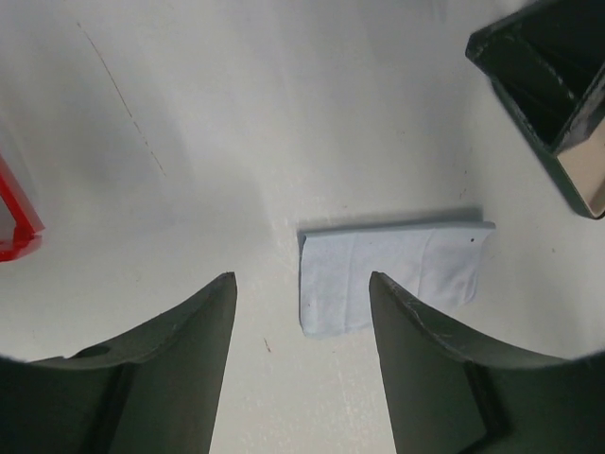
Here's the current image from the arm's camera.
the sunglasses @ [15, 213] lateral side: left
